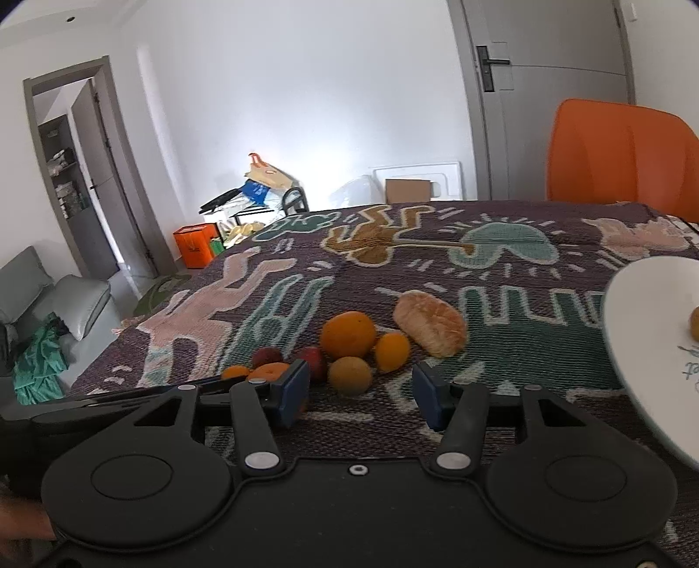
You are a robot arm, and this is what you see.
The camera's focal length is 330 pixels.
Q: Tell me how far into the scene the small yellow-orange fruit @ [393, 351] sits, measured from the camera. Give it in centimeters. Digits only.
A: 20.8
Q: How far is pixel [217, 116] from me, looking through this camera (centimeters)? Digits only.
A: 179.4
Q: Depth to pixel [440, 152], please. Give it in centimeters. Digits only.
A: 150.3
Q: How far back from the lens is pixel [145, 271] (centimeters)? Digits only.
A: 257.7
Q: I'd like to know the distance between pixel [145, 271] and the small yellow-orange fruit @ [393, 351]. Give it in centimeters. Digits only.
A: 311.9
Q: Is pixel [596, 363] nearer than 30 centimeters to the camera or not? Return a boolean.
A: True
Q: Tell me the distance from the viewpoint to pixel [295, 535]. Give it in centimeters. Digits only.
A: 3.9
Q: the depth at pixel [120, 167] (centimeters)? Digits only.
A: 198.5
